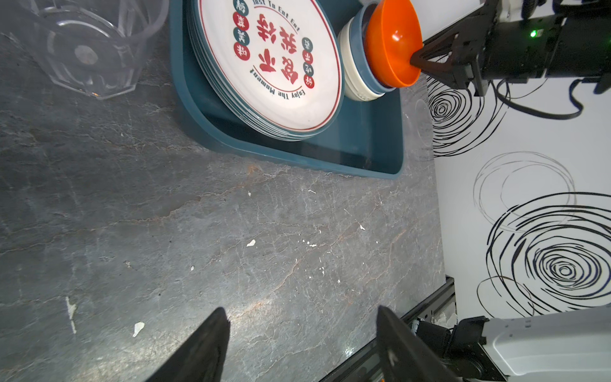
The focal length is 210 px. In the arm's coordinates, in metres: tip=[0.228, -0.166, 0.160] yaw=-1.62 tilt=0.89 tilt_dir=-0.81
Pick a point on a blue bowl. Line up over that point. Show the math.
Blue bowl: at (363, 69)
Going straight down, the gripper lands at: (198, 267)
Gap right in the picture ≈ 0.181 m
Gap up in the picture ≈ 0.241 m
Picture right, in the arm's axes = (cos(yaw), sin(yaw)) = (cos(-1.62), sin(-1.62)) = (-0.049, -0.999)
Picture up, in the arm's axes = (-sin(yaw), cos(yaw)) = (0.999, -0.049)
Move = gap right · picture right + gap up · picture up = 0.181 · (-0.049, -0.999) + 0.241 · (0.999, -0.049) = (0.232, -0.193) m
New position = tip + move = (0.228, -0.166) + (0.232, -0.193) = (0.460, -0.359) m
Length of the move = √(0.232² + (-0.193)²) = 0.302 m
Lined up before the move (within 0.02 m)? 0.302 ≥ 0.02, so no
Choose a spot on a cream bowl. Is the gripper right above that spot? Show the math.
Cream bowl: at (352, 86)
Going straight down, the gripper lands at: (198, 267)
Gap right in the picture ≈ 0.192 m
Gap up in the picture ≈ 0.235 m
Picture right, in the arm's axes = (cos(yaw), sin(yaw)) = (cos(-1.62), sin(-1.62)) = (-0.049, -0.999)
Picture up, in the arm's axes = (-sin(yaw), cos(yaw)) = (0.999, -0.049)
Move = gap right · picture right + gap up · picture up = 0.192 · (-0.049, -0.999) + 0.235 · (0.999, -0.049) = (0.225, -0.203) m
New position = tip + move = (0.228, -0.166) + (0.225, -0.203) = (0.453, -0.369) m
Length of the move = √(0.225² + (-0.203)²) = 0.303 m
Lined up (within 0.02 m)? 0.303 ≥ 0.02, so no
